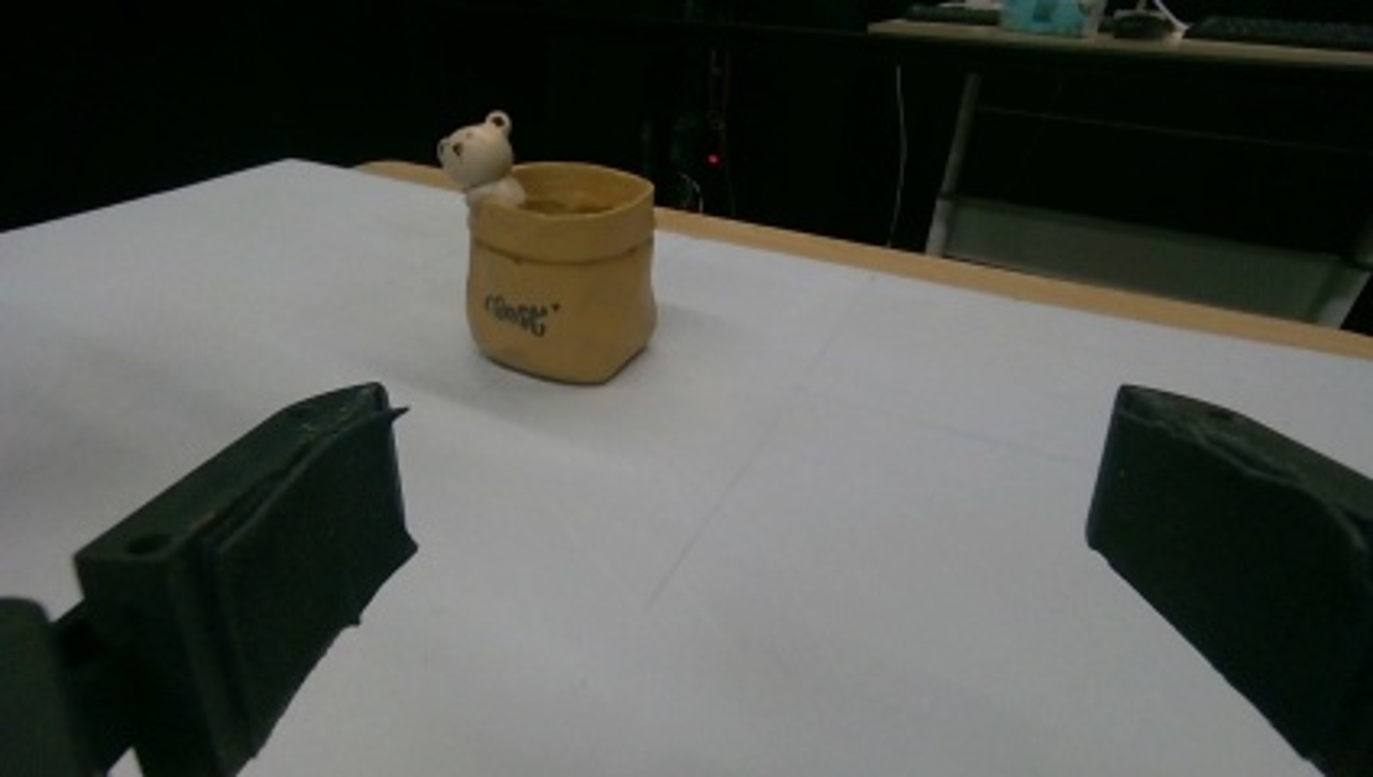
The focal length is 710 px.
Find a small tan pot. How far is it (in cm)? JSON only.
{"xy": [561, 276], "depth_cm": 27.8}
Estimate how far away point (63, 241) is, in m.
0.429
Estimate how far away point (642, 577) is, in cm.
21.4
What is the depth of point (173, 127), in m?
1.147
